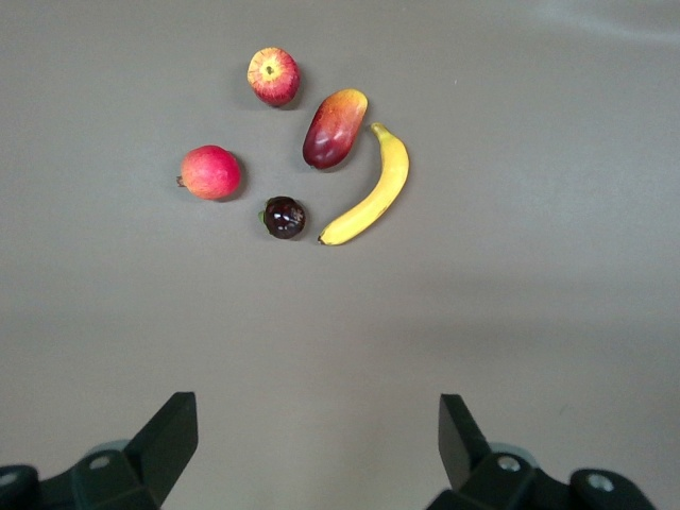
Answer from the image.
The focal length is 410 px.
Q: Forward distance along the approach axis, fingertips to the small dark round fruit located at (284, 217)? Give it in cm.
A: 42 cm
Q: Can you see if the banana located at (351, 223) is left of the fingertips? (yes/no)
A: No
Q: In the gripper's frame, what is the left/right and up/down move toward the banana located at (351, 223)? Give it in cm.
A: Right by 2 cm and up by 8 cm
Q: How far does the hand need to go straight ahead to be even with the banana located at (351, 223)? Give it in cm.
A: 43 cm
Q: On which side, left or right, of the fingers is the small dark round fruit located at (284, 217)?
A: Left
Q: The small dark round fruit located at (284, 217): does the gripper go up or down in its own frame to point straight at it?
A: Up
